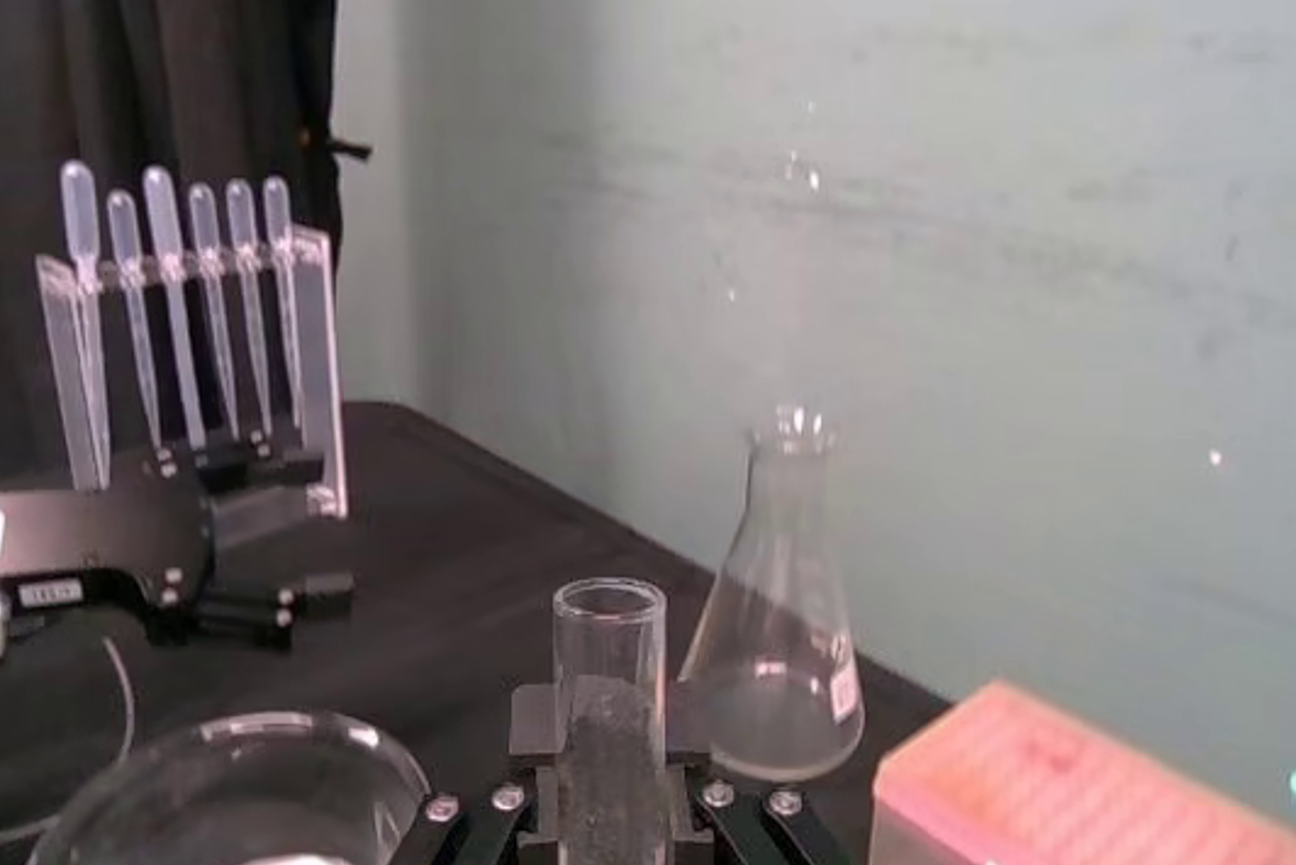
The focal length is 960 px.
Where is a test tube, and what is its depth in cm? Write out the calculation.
Pixel: (605, 795)
Edges: (560, 745), (662, 743)
Size in pixels = √((662 - 560)² + (745 - 743)²) = 102 px
Physical size ≈ 1.6 cm
Distance = focal length · physical size / size in pixels = 960 · 1.6 / 102 = 15.1 cm
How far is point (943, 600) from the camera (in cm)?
76.4
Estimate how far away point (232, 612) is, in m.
0.365
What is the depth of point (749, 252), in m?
0.854
